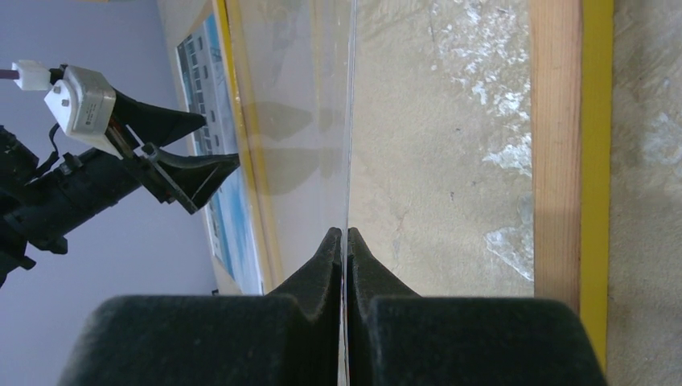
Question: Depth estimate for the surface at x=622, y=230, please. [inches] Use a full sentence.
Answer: The photo places the surface at x=622, y=230 at a depth of 4.4 inches.

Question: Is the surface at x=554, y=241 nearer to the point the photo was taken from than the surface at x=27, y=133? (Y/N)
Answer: Y

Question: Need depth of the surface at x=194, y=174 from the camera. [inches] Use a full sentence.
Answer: The surface at x=194, y=174 is at a depth of 14.3 inches.

